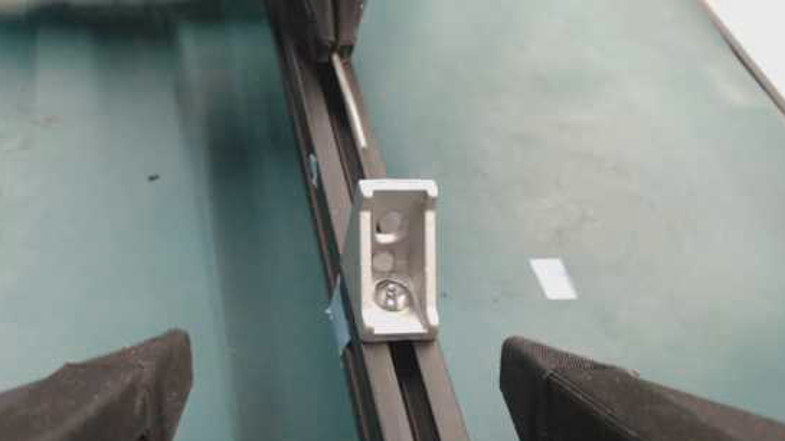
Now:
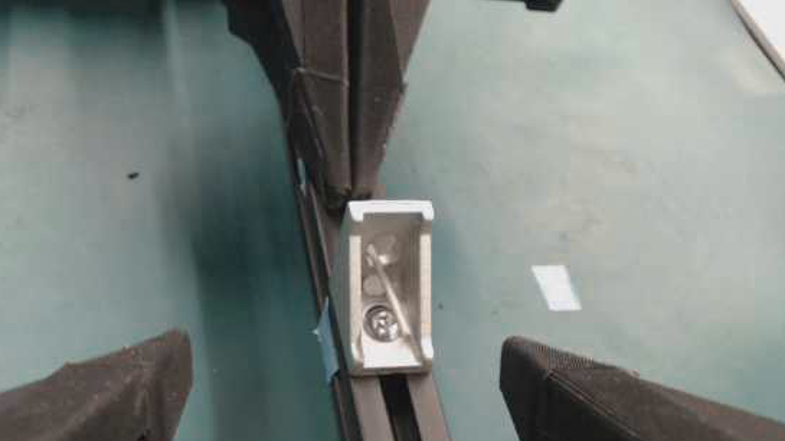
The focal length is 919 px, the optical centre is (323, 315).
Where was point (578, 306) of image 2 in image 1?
[574, 295]
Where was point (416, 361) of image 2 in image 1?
[423, 328]
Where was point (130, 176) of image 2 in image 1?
[151, 178]
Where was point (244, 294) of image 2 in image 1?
[259, 284]
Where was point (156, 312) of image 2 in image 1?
[177, 299]
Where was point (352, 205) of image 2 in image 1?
[362, 183]
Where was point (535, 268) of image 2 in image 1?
[533, 261]
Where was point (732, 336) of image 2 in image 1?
[721, 323]
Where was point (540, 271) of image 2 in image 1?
[538, 264]
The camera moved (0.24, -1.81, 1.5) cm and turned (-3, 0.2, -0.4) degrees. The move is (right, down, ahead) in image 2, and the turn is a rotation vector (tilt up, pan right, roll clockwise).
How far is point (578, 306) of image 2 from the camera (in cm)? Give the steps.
In image 1: (574, 295)
Lens distortion: small
Corrected for the turn = (574, 295) rotated by (3, -0.2, 0.4) degrees = (571, 249)
Shift in y = 249 - 306 = -57 px
Pixels from centre = 249 - 315 = -66 px
Depth = (focal length * move down - pixels from centre * move ahead) / shift = (919 * (-1.81) - (-66) * 1.5) / (-57) = (-1663.39 - (-99)) / (-57) = -1564.39 / (-57) = 27.4 cm
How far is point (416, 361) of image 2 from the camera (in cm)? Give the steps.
In image 1: (423, 328)
Lens distortion: small
Corrected for the turn = (423, 328) rotated by (3, -0.2, 0.4) degrees = (420, 281)
Shift in y = 281 - 361 = -80 px
Pixels from centre = 281 - 315 = -34 px
Depth = (focal length * move down - pixels from centre * move ahead) / shift = (919 * (-1.81) - (-34) * 1.5) / (-80) = (-1663.39 - (-51)) / (-80) = -1612.39 / (-80) = 20.2 cm
